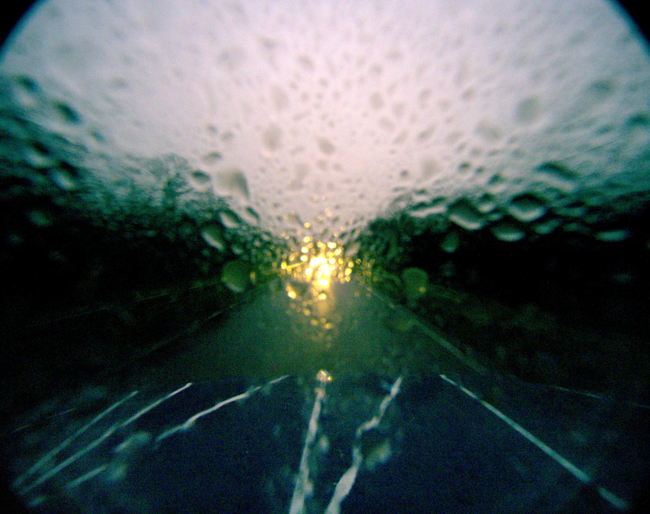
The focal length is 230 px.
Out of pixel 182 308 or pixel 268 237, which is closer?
pixel 182 308

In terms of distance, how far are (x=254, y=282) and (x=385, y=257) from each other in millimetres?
21045

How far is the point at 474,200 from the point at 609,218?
22.5 ft

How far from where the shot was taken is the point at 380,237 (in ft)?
112

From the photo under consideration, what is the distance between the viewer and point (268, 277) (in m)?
17.6

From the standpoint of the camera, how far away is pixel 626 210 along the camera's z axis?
21.6 ft

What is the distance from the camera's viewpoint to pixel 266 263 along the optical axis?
5036 centimetres

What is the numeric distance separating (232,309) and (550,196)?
44.1ft

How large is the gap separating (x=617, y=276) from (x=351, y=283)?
33.6ft

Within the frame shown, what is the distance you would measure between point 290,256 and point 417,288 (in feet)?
225

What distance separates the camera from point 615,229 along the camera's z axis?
22.2ft

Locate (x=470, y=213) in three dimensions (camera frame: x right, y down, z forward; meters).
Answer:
(8.53, -2.71, 13.47)

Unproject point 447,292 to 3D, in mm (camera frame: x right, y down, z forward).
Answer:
(5382, 1453, 10150)

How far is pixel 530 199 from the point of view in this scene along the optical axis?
388 inches

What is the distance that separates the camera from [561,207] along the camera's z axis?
31.3 ft

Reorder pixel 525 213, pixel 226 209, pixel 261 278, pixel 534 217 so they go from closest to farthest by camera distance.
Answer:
1. pixel 534 217
2. pixel 525 213
3. pixel 261 278
4. pixel 226 209

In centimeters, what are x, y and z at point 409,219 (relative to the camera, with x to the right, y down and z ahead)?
(981, -463, 2678)

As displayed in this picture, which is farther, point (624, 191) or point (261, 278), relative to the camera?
point (261, 278)

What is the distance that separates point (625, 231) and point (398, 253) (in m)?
21.9

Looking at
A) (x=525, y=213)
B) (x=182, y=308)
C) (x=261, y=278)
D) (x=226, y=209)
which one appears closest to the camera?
(x=182, y=308)

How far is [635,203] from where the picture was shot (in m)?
6.66

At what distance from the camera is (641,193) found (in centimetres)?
623

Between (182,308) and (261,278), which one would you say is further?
(261,278)
